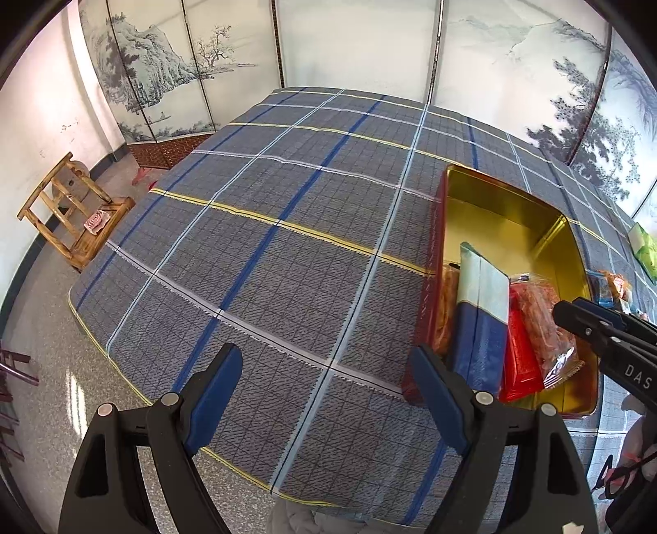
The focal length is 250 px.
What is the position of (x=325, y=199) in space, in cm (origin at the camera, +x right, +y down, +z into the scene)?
(-0.2, -8.8, 27.1)

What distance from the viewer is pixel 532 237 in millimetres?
240

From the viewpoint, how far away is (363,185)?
0.932 ft

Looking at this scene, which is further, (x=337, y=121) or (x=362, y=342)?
(x=337, y=121)

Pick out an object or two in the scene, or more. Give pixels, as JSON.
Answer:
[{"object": "painted screen", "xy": [164, 69]}, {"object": "wooden chair", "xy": [71, 214]}]

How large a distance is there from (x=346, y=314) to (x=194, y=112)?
1.35 meters

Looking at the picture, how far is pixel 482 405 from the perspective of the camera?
64mm

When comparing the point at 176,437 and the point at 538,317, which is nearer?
the point at 176,437

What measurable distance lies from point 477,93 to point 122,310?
2.961ft

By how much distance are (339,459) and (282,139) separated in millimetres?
419

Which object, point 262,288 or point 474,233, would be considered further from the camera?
point 474,233

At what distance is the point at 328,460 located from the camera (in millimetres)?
141

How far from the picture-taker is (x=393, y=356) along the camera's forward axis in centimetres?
18.1

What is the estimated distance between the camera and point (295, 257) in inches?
9.13

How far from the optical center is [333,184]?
286mm

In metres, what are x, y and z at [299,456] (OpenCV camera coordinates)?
(-0.019, 0.123, 0.144)

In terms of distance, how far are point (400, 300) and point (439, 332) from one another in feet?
0.15

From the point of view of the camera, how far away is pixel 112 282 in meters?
0.22
